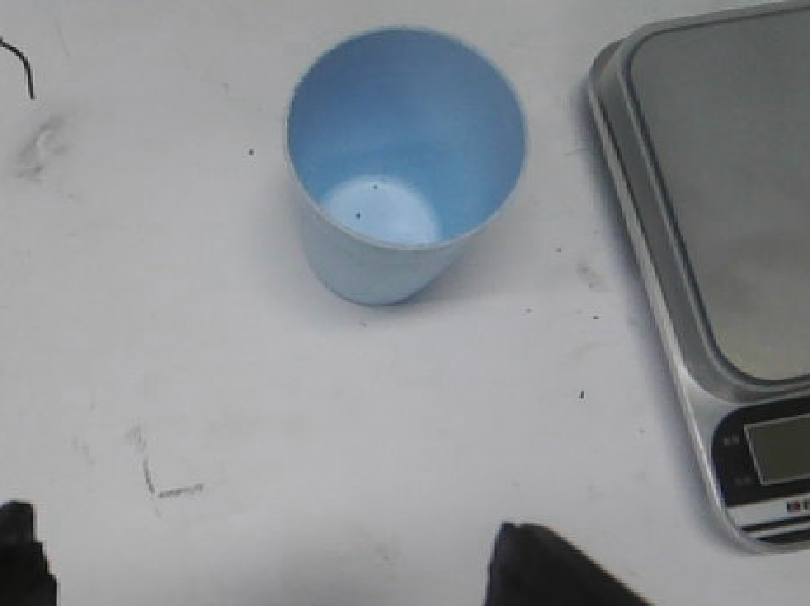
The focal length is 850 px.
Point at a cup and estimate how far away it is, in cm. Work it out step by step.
Pixel: (405, 120)
Edges: (299, 81), (476, 230)
Apparent size = √((476 - 299)² + (230 - 81)²) = 231 px
Actual size ≈ 8.4 cm
Depth = focal length × actual size / apparent size = 850 × 8.4 / 231 = 30.9 cm
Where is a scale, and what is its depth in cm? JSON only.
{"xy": [713, 105], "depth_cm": 31.6}
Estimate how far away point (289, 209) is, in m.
0.35
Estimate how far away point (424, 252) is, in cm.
26.4
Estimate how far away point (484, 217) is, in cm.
28.9
